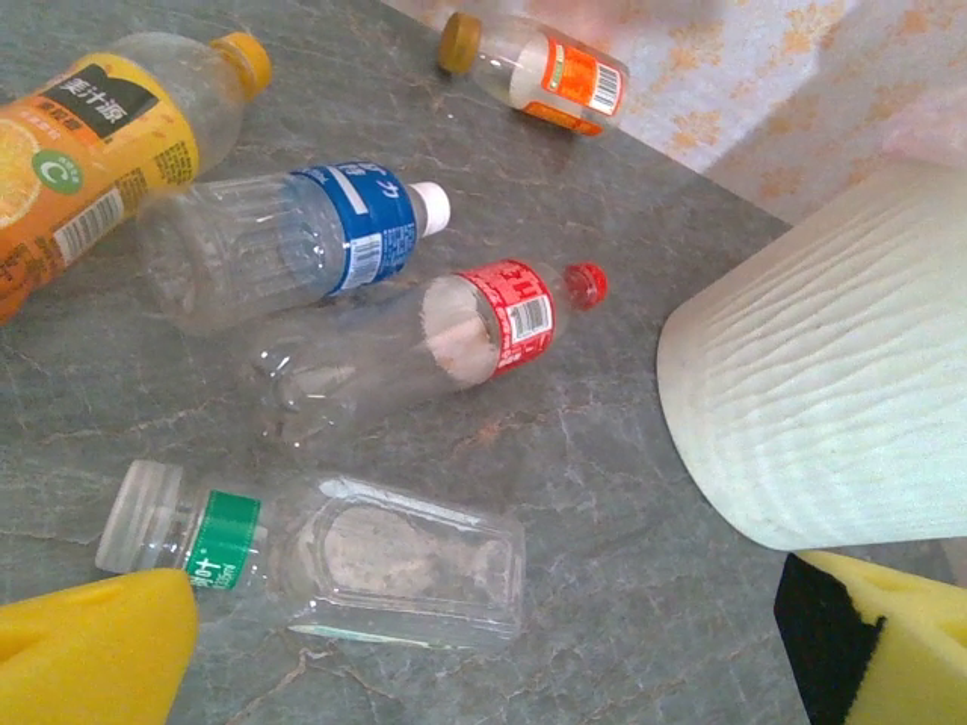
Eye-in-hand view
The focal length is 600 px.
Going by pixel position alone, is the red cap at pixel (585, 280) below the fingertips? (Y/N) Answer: N.
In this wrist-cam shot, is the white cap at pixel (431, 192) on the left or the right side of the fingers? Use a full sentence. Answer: The white cap at pixel (431, 192) lies to the gripper's left.
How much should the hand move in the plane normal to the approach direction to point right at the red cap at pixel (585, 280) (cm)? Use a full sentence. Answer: The alignment correction needed for the red cap at pixel (585, 280) in gripper coordinates is 6.8 cm right and 5.3 cm down.
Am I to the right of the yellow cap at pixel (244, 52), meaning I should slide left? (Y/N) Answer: Y
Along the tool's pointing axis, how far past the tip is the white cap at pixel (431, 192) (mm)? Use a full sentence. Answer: Projected onto the approach axis, the distance from the fingertips to the white cap at pixel (431, 192) comes to 276 mm.
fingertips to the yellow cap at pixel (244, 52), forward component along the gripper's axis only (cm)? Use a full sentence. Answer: The along-axis distance from the fingertips to the yellow cap at pixel (244, 52) works out to 27.1 cm.
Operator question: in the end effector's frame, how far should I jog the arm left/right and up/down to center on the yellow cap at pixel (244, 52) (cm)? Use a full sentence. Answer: In the gripper's own frame, pointing the fingers straight at the yellow cap at pixel (244, 52) calls for a shift of 12.4 cm left and 8.4 cm up.
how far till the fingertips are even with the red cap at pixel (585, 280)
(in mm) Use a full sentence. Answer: The approach-axis offset between the TCP and the red cap at pixel (585, 280) is 321 mm.
